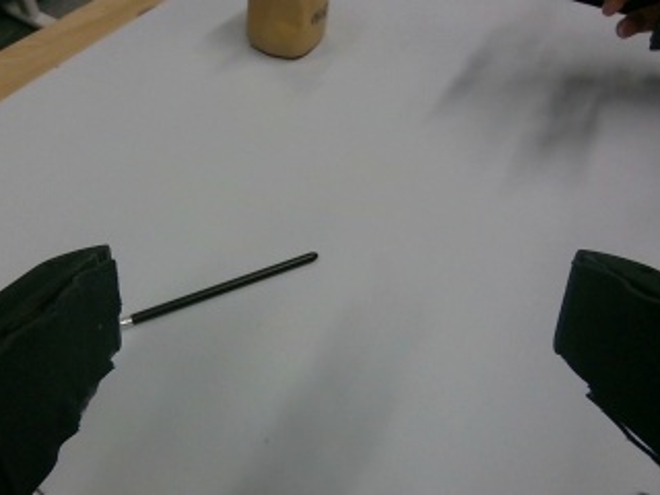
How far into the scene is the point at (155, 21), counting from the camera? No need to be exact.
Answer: 0.43 m
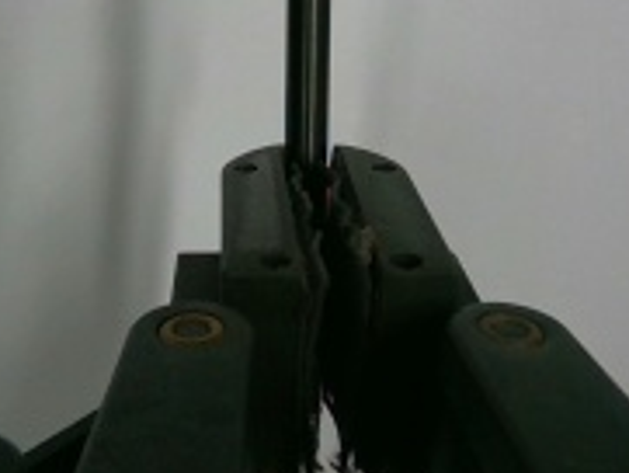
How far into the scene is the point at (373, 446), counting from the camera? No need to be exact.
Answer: 0.08 m
